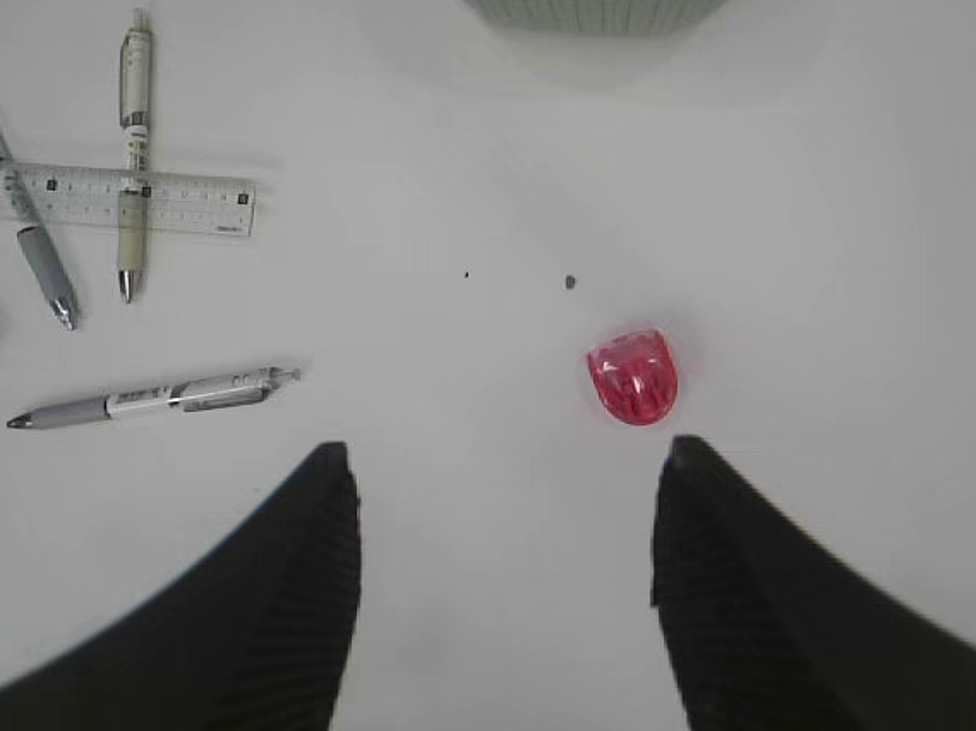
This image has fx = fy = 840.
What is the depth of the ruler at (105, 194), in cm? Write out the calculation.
Actual span ≈ 2.8 cm
Opposite edges: (103, 225), (107, 169)
Span in pixels = √((107 − 103)² + (225 − 169)²) = 56 px
Distance from the camera = focal length × actual span ÷ span in pixels = 840 × 2.8 ÷ 56 = 42.0 cm
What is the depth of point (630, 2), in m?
0.33
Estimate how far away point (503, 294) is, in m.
0.40
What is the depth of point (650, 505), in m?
0.39
